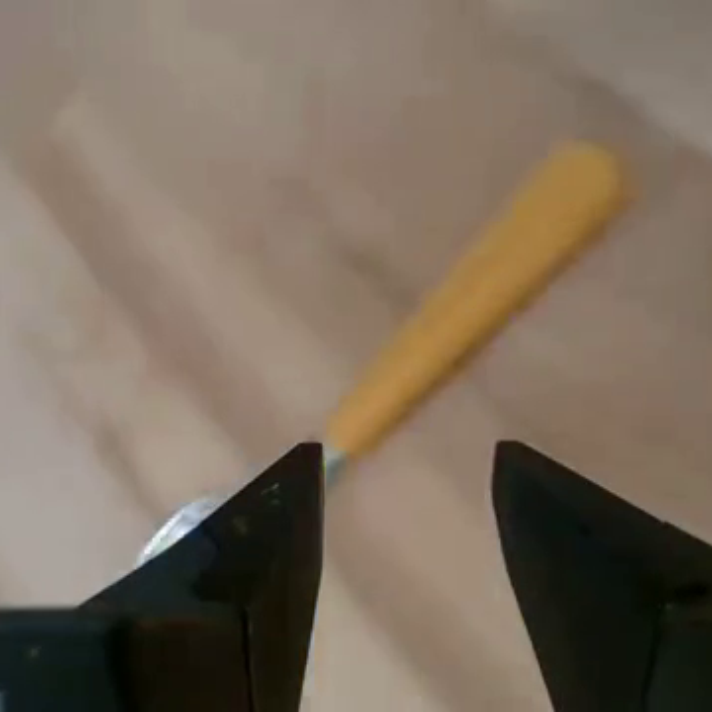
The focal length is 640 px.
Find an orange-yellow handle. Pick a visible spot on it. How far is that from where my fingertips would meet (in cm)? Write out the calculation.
Where the fingertips would meet: at (422, 474), depth ≈ 11.0 cm
Orange-yellow handle: at (566, 200), depth ≈ 14.1 cm
Forward = object depth - fingertip depth = 14.1 - 11.0 = 3.1 cm
Right of the fingertips ≈ 3.5 cm
Down from the fingertips ≈ -5.5 cm
Total distance = √(forward² + right² + down²) = √(3.1² + 3.5² + (-5.5)²) = 7.2 cm
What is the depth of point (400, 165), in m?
0.164
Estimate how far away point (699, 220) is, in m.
0.129
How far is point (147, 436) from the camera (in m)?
0.223
